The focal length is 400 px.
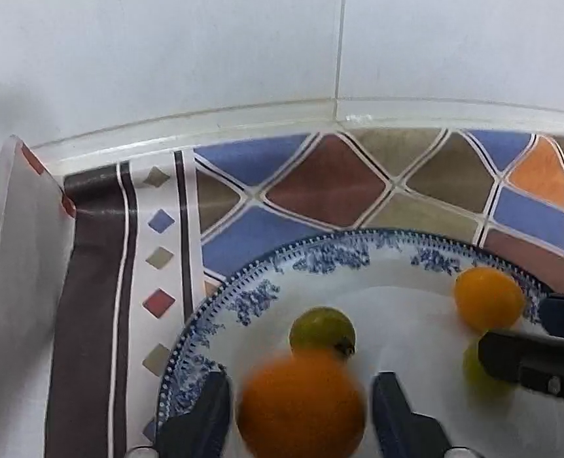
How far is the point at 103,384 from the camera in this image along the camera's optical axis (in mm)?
165

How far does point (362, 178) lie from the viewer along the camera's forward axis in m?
0.294

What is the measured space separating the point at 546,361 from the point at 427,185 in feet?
0.718

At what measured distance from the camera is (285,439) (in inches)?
3.55

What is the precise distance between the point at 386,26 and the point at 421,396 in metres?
0.250

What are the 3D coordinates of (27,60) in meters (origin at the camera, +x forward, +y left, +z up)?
(0.208, 0.165, 0.116)

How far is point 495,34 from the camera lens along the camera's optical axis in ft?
0.929

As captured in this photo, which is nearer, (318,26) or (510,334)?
(510,334)

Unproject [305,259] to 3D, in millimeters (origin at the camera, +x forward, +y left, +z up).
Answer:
(218, -13, -16)

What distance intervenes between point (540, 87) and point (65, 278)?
0.438m

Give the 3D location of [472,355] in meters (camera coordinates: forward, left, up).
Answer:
(0.159, -0.086, -0.055)

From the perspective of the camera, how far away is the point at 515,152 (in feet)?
1.038

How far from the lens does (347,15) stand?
253 mm

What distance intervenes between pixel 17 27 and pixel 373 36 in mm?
245

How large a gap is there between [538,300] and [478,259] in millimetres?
44

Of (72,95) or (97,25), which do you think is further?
(72,95)

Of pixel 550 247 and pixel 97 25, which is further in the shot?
pixel 550 247

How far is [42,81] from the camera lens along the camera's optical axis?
22.0cm

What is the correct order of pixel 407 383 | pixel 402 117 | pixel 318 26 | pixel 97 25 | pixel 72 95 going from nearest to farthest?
1. pixel 407 383
2. pixel 97 25
3. pixel 72 95
4. pixel 318 26
5. pixel 402 117

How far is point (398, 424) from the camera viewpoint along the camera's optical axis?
84 millimetres

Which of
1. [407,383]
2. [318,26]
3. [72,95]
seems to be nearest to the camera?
[407,383]

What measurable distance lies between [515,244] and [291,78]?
0.647 ft

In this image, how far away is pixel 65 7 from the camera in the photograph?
19.8cm
